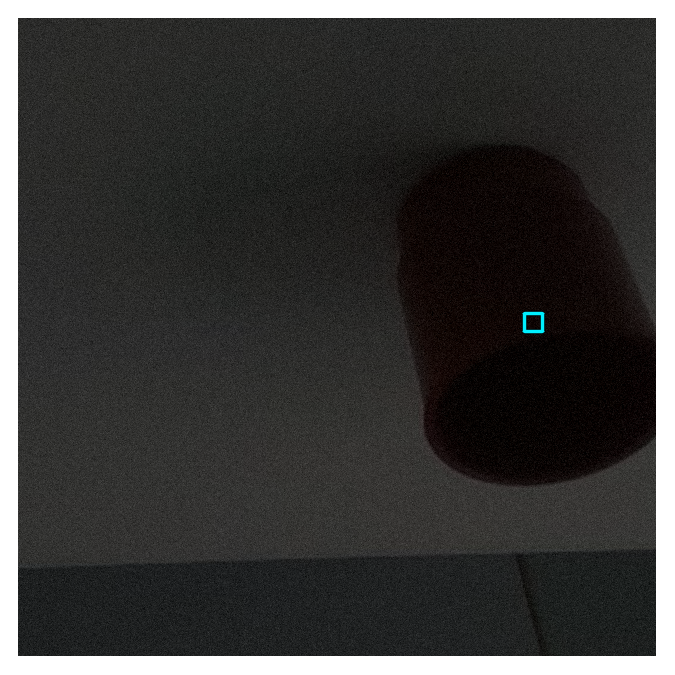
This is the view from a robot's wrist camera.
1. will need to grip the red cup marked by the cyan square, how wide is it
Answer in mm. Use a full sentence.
The true width of the red cup marked by the cyan square is 79 mm.
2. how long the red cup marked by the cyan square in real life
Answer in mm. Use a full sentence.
Measured along its longest side, the red cup marked by the cyan square is about 124 mm.
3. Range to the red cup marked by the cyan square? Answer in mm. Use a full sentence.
The camera's distance to the red cup marked by the cyan square comes out to 389 mm.
